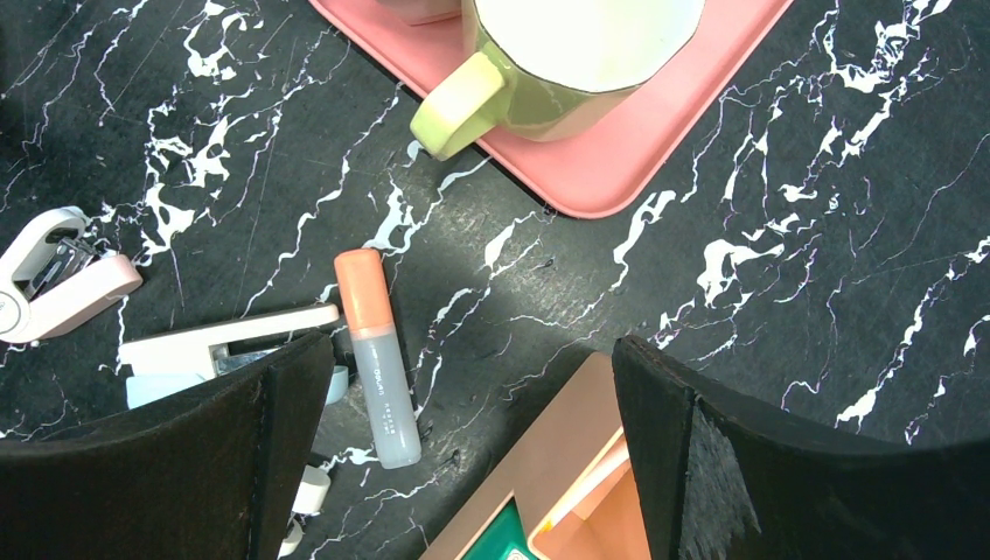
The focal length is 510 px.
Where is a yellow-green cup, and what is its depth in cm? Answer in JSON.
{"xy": [565, 55], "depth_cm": 16.7}
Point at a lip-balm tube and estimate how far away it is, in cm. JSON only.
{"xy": [358, 268], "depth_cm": 25.8}
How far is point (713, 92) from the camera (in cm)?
27.7
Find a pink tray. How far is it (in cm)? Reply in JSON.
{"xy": [588, 172], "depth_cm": 28.0}
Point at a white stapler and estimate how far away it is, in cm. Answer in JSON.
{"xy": [63, 285], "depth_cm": 24.0}
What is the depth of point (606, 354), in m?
0.290
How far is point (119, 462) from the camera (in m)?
0.065
